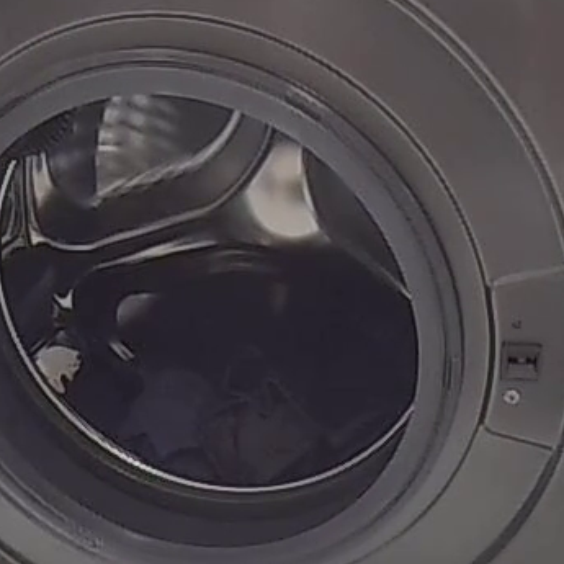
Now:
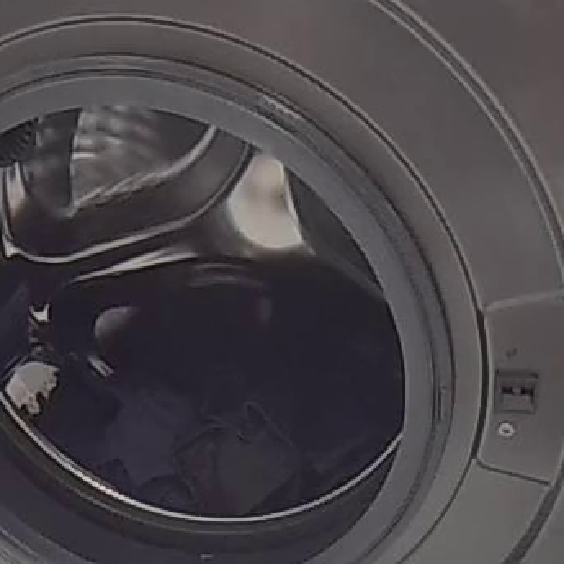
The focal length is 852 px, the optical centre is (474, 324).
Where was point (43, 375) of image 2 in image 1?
[66, 358]
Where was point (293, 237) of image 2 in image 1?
[308, 226]
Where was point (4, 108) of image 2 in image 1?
[46, 98]
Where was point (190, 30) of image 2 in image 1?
[224, 26]
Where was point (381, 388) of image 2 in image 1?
[393, 364]
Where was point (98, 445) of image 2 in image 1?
[124, 420]
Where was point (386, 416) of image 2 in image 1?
[398, 388]
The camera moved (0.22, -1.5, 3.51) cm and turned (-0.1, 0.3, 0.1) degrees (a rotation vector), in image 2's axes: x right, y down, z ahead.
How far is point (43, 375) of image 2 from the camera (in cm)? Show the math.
In image 1: (66, 358)
Lens distortion: too large to triangulate
Depth ≈ 57.1 cm
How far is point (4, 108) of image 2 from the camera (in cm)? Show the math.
In image 1: (46, 98)
Lens distortion: too large to triangulate
Depth ≈ 36.5 cm
